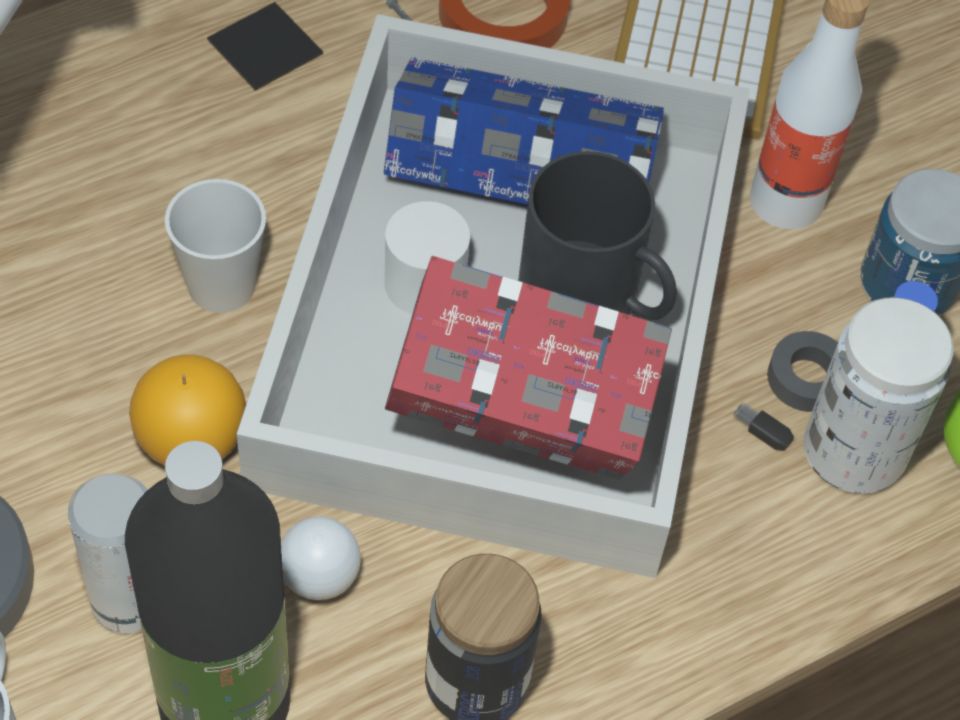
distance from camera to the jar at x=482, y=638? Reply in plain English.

That's 1.20 m.

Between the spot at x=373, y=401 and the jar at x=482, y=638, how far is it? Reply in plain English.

0.28 m or so.

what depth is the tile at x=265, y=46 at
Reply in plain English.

1.62 m.

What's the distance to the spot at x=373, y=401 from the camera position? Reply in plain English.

It's roughly 1.43 m from the lens.

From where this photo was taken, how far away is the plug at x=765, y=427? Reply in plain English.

The camera is 1.43 m from the plug at x=765, y=427.

